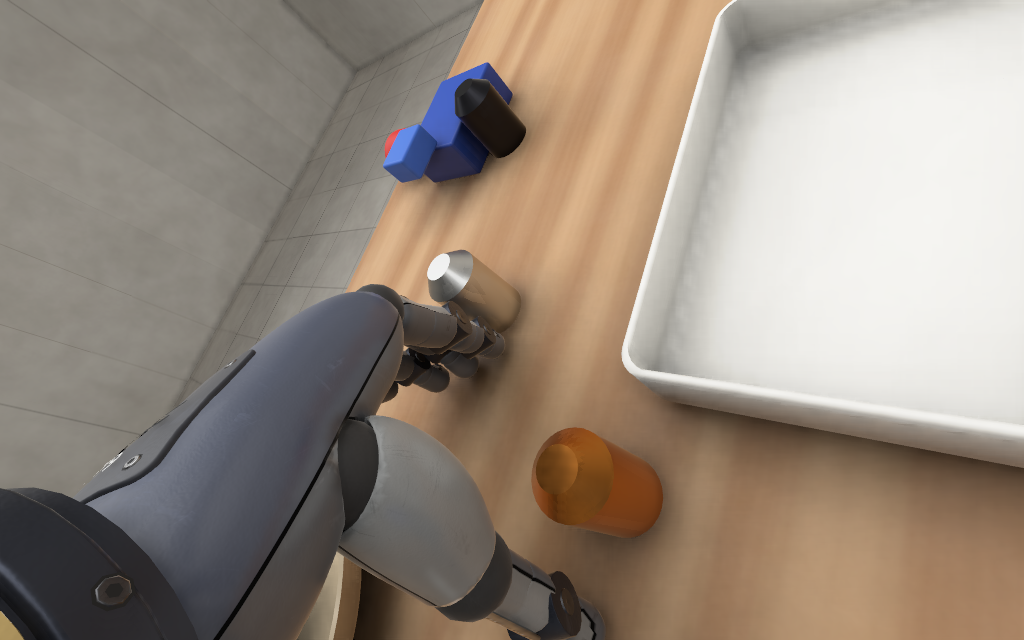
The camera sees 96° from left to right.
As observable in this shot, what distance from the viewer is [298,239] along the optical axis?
280.9 cm

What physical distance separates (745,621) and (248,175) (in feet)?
11.867

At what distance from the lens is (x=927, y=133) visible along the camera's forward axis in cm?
15.3

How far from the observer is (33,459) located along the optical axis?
2424 millimetres

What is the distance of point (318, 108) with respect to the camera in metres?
3.396

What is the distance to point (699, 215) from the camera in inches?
7.44

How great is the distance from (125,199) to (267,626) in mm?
3419

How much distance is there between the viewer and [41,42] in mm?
2347

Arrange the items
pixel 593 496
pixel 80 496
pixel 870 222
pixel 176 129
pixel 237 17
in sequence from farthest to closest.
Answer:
pixel 237 17
pixel 176 129
pixel 870 222
pixel 593 496
pixel 80 496

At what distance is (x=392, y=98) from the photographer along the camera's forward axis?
113.30 inches

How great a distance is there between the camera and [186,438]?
7.8 centimetres

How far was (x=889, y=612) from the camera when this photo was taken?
11.4cm

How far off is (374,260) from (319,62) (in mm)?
3764

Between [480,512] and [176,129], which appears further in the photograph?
[176,129]

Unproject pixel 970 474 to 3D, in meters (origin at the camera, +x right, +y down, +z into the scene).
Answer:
(0.114, 0.038, 0.116)

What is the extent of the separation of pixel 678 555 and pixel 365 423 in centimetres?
10.9

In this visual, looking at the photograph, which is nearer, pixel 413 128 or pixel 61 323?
pixel 413 128

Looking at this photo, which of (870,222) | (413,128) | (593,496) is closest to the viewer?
(593,496)

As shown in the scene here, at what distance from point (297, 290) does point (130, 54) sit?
165.5 centimetres

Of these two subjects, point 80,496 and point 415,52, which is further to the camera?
point 415,52

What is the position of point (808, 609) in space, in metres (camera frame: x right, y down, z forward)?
(0.078, 0.077, 0.123)

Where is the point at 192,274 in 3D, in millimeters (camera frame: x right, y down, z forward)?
(-1981, -282, 2888)

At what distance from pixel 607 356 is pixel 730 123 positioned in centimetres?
11.5
